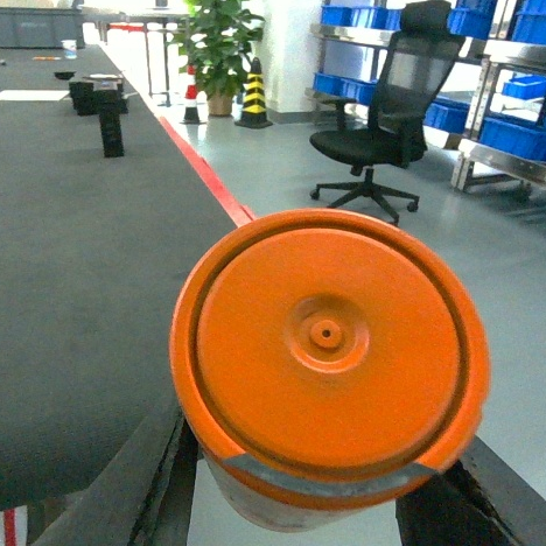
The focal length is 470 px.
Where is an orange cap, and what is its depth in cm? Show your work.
Pixel: (329, 356)
Edges: (175, 383), (483, 331)
Size in pixels = √((483 − 175)² + (383 − 331)²) = 312 px
Physical size ≈ 4.5 cm
Distance from the camera = focal length × physical size / size in pixels = 470 × 4.5 / 312 = 6.8 cm
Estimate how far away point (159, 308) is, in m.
0.506
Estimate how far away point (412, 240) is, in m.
0.069
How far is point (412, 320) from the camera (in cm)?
6.6
